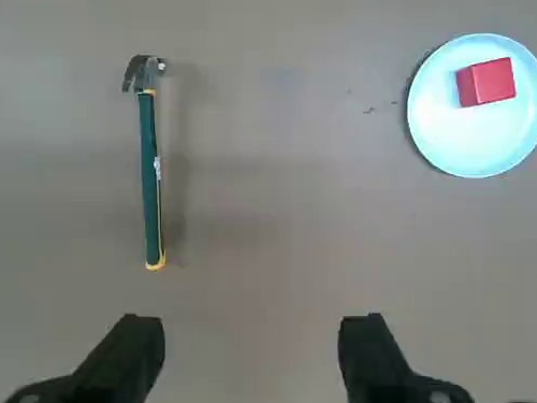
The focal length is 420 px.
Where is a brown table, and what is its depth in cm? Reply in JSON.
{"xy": [288, 242], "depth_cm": 58.4}
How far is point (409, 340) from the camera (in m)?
0.601
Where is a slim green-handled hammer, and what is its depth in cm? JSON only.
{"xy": [151, 176], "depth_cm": 52.3}
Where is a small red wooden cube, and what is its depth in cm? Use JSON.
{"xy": [484, 82], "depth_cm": 50.4}
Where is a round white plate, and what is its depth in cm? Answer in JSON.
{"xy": [449, 139], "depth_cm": 55.3}
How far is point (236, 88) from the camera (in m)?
0.554
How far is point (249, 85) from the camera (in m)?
0.553
